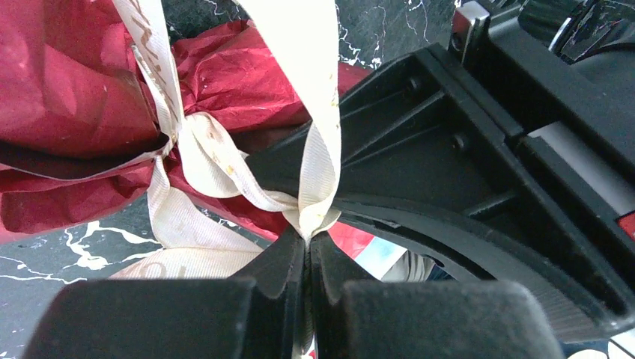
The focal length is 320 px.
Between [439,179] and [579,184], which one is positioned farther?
[439,179]

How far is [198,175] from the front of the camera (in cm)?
13.2

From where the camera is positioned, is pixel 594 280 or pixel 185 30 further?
pixel 185 30

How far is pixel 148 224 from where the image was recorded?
0.756ft

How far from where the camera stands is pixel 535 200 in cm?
8.3

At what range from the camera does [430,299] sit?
32 millimetres

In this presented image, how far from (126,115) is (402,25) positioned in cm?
25.9

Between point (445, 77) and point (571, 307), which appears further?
point (445, 77)

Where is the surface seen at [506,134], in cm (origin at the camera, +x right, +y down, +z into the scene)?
(5.6, -1.4, 9.2)

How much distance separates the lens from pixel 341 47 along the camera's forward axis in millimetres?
248

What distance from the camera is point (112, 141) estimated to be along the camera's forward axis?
9.3 centimetres

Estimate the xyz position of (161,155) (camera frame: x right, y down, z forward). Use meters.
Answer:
(-0.061, -0.011, 0.131)

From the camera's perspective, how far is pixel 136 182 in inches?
5.28

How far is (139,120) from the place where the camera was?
9.8 cm

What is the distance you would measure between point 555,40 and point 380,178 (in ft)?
1.298

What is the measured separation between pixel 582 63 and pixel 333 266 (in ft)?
0.339

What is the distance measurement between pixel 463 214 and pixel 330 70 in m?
0.056

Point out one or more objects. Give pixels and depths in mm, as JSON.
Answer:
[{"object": "paper", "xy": [67, 82], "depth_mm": 68}, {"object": "beige ribbon", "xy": [318, 82], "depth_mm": 87}]
